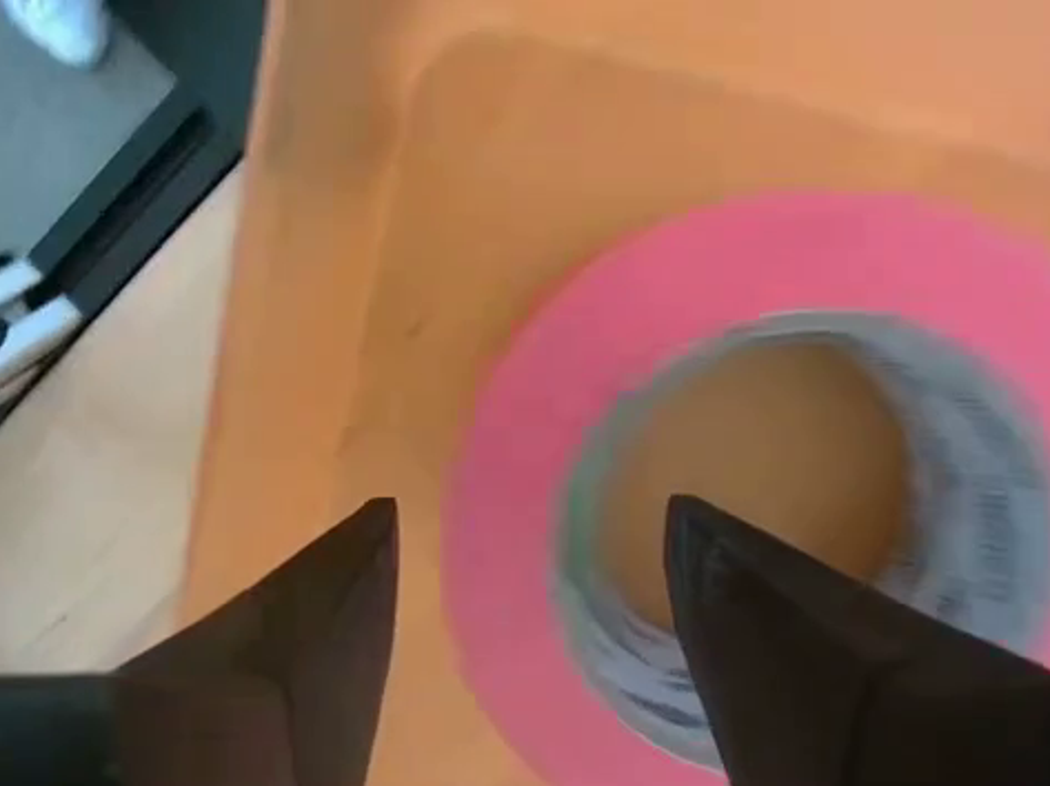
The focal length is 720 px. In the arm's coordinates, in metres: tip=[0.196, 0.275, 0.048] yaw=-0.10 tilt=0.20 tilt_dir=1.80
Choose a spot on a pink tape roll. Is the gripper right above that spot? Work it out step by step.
Pink tape roll: at (871, 254)
Where the gripper would land: (537, 521)
Gap right in the picture: about 0.047 m
Gap up in the picture: about 0.041 m
Picture right, in the arm's axes = (cos(yaw), sin(yaw)) = (cos(-0.10), sin(-0.10)) = (0.995, -0.100)
Picture up, in the arm's axes = (-sin(yaw), cos(yaw)) = (0.100, 0.995)
Move = gap right * picture right + gap up * picture up = 0.047 * (0.995, -0.100) + 0.041 * (0.100, 0.995) = (0.051, 0.036) m
Target = tip + move = (0.196, 0.275) + (0.051, 0.036) = (0.247, 0.311) m
Distance to move = sqrt(0.051^2 + 0.036^2) = 0.062 m
Lined up (within 0.02 m)? 0.062 >= 0.02, so no
